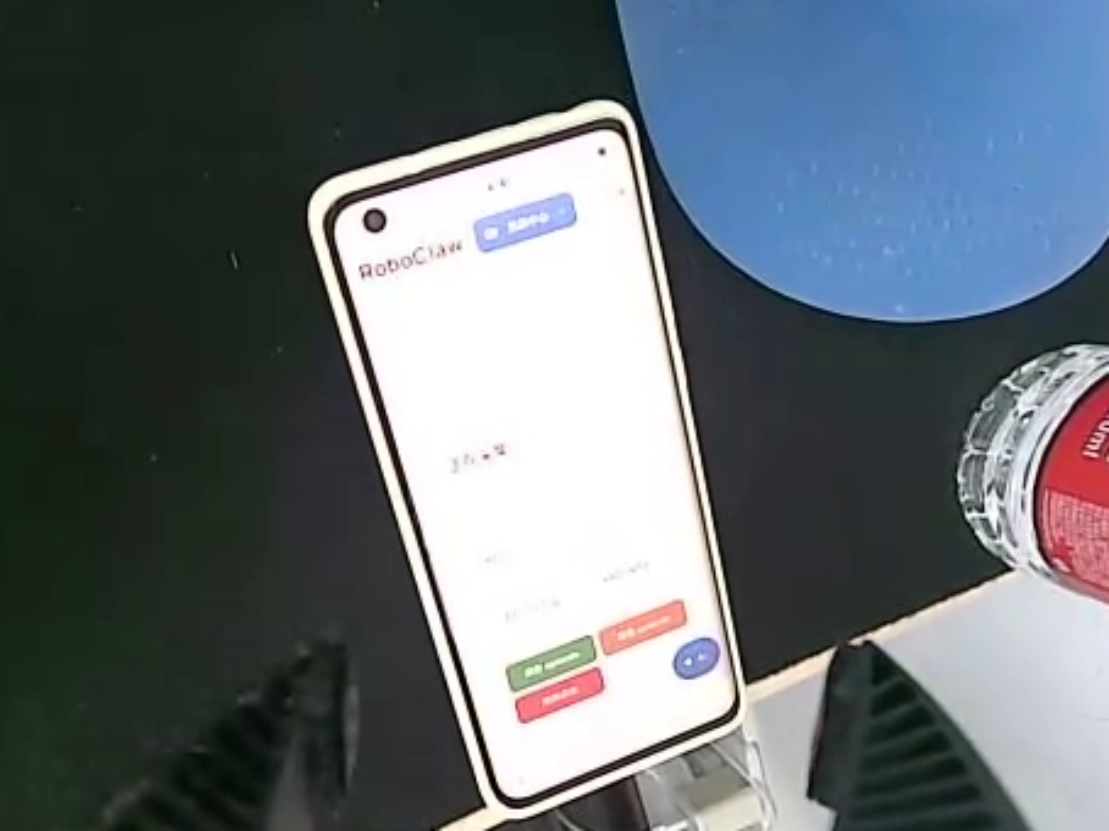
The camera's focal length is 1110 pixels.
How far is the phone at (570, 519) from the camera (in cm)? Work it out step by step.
Physical size ≈ 16.5 cm
Opposite edges: (461, 142), (643, 768)
Size in the image = √((643 - 461)² + (768 - 142)²) = 652 px
Distance = focal length × physical size / size in the image = 1110 × 16.5 / 652 = 28.1 cm
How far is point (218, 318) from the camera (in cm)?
23.9
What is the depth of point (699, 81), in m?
0.245
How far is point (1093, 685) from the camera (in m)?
0.448
